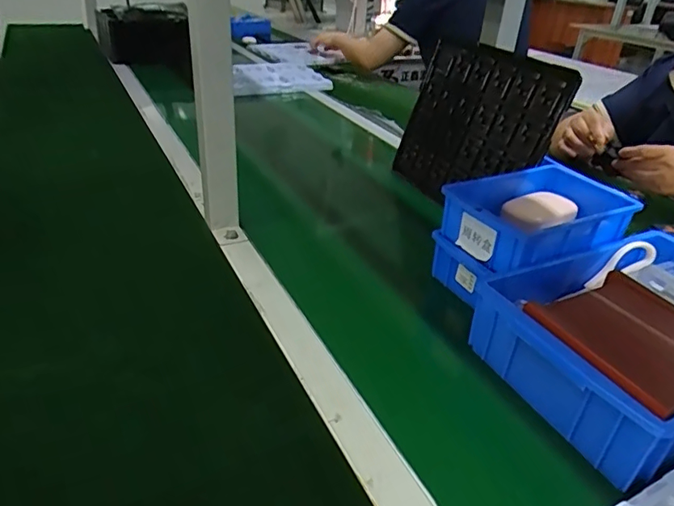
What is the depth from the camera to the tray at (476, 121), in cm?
82.6
